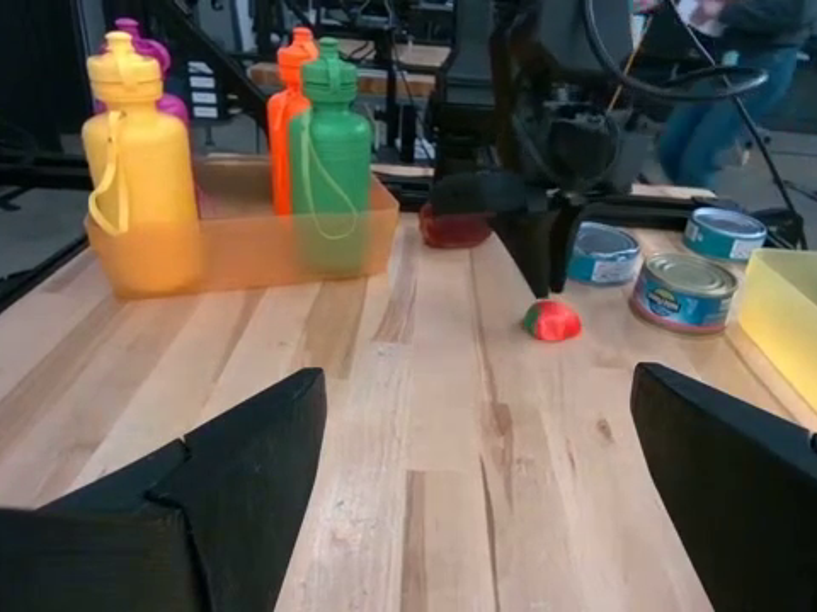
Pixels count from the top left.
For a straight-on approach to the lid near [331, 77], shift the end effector 10.1 centimetres left and 7.0 centimetres up.
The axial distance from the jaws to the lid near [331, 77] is 39.3 centimetres.
